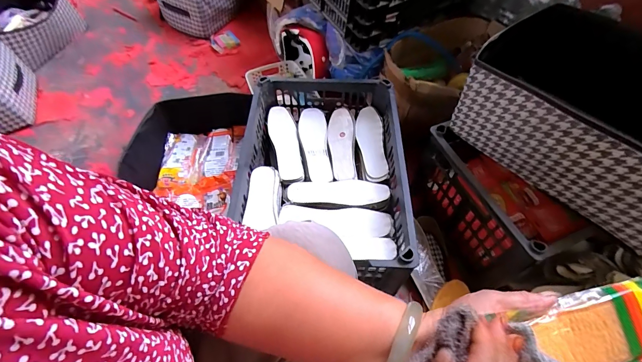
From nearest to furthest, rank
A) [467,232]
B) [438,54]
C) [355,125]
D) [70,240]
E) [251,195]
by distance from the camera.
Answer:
1. [70,240]
2. [251,195]
3. [467,232]
4. [355,125]
5. [438,54]

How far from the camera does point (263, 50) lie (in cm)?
127.9

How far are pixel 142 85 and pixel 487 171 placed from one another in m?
1.311

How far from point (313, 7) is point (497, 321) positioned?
41.19 inches

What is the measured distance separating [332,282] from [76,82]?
1588 mm

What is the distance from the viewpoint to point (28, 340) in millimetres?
149

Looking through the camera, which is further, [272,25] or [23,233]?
[272,25]

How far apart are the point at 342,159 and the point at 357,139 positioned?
0.075 metres

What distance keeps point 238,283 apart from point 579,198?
60.7 cm

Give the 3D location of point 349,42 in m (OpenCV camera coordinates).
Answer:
(0.080, -0.391, 0.915)

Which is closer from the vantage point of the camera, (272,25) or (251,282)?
(251,282)

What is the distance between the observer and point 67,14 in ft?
4.949

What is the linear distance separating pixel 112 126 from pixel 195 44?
1.719 ft

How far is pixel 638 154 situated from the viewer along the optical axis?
0.469m

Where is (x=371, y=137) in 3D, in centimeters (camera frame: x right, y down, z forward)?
(13.1, -11.3, 83.4)

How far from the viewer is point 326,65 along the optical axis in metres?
1.094

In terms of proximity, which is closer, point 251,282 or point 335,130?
point 251,282

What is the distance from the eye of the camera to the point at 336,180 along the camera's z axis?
29.70 inches

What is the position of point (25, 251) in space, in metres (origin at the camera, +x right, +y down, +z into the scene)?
(-0.141, 0.034, 0.154)

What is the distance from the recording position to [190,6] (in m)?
1.385

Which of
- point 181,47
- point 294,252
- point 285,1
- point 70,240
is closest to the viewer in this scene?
point 70,240

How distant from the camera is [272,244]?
1.008ft

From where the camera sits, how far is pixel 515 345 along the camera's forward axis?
240 mm
